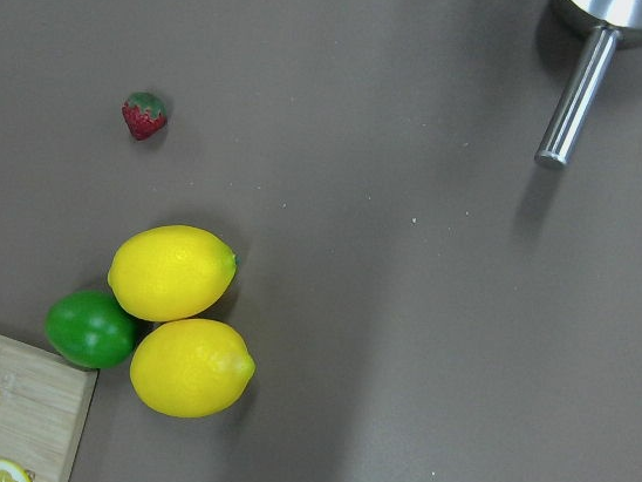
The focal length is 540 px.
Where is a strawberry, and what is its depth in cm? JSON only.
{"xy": [143, 110], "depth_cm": 40.8}
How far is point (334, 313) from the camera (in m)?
0.395
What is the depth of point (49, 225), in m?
0.445
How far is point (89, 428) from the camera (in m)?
0.421
